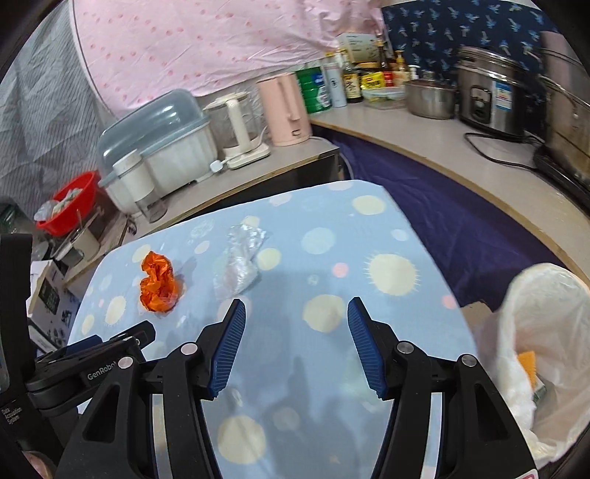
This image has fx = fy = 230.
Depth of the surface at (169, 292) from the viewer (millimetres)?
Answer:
277 millimetres.
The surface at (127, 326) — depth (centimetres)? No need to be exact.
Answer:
27 centimetres.
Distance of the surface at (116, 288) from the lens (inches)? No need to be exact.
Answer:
13 inches.
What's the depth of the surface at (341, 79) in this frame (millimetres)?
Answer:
690 millimetres.
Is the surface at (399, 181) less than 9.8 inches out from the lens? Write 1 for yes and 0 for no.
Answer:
0
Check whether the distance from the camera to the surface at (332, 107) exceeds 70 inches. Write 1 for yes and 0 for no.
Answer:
0
